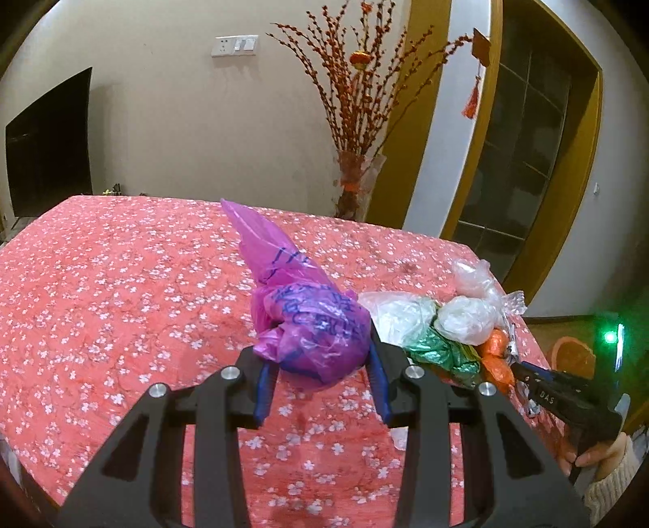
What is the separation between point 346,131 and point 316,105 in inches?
15.38

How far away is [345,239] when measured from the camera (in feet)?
1.465

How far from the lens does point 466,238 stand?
4.525 ft

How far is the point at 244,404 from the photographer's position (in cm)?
6.6

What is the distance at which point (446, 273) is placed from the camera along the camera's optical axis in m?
0.412

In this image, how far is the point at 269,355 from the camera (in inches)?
3.41

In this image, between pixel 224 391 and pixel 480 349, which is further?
pixel 480 349

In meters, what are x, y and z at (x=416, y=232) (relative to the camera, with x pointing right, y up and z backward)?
(0.408, 0.146, -1.026)

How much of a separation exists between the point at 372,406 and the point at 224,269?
0.247 metres

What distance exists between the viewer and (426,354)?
0.227 meters

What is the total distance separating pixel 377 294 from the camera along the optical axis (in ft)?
0.927

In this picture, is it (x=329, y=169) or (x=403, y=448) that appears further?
(x=329, y=169)

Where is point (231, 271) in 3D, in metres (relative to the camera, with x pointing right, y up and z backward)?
(-0.121, -0.007, -0.318)

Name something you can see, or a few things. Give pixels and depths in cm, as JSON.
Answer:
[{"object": "red flowered tablecloth", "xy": [121, 305], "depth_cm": 22.4}, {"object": "crumpled purple plastic bag", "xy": [308, 325], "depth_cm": 9.1}]

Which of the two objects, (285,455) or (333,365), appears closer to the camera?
(333,365)

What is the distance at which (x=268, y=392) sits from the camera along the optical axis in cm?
7.7

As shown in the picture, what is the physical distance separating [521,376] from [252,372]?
0.296 m

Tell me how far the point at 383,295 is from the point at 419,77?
0.835 metres
